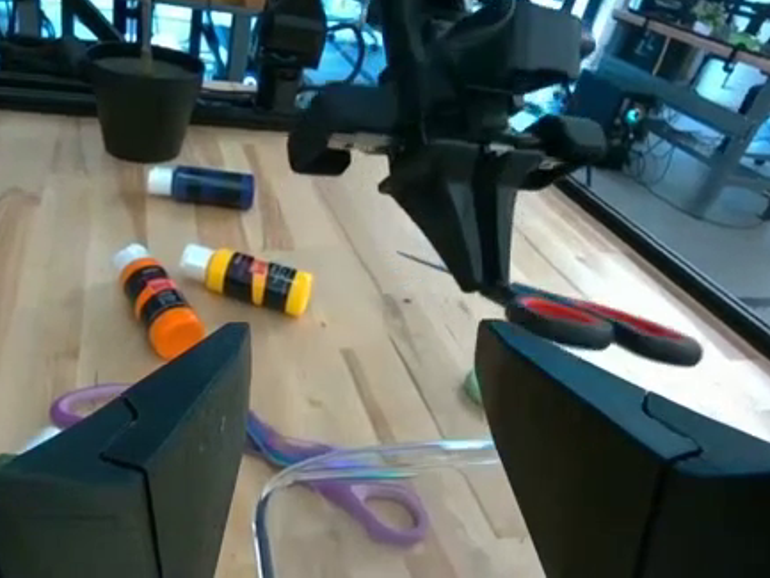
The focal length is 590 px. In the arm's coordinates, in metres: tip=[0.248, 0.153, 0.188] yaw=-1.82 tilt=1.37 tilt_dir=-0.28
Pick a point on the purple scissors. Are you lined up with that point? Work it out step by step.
Purple scissors: pixel (280, 450)
Going straight down, the gripper lands: below the image
Error right in the image: about -0.010 m
Error up in the image: about 0.141 m
Image right, in the arm's axes = (cos(yaw), sin(yaw)) = (cos(-1.82), sin(-1.82)) = (-0.247, -0.969)
Image up, in the arm's axes = (-sin(yaw), cos(yaw)) = (0.969, -0.247)
Move = error right * image right + error up * image up = -0.010 * (-0.247, -0.969) + 0.141 * (0.969, -0.247) = (0.139, -0.025) m
Target = tip + move = (0.248, 0.153) + (0.139, -0.025) = (0.387, 0.128) m
Distance to move = sqrt(0.139^2 + (-0.025)^2) = 0.141 m
Lined up (within 0.02 m)? 0.141 >= 0.02, so no
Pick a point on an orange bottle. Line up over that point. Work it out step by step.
Orange bottle: pixel (160, 308)
Going straight down, the gripper lands: below the image
Error right in the image: about -0.095 m
Error up in the image: about 0.217 m
Image right, in the arm's axes = (cos(yaw), sin(yaw)) = (cos(-1.82), sin(-1.82)) = (-0.247, -0.969)
Image up, in the arm's axes = (-sin(yaw), cos(yaw)) = (0.969, -0.247)
Move = error right * image right + error up * image up = -0.095 * (-0.247, -0.969) + 0.217 * (0.969, -0.247) = (0.234, 0.038) m
Target = tip + move = (0.248, 0.153) + (0.234, 0.038) = (0.482, 0.191) m
Distance to move = sqrt(0.234^2 + 0.038^2) = 0.237 m
Already lined up (within 0.02 m)? 0.237 >= 0.02, so no
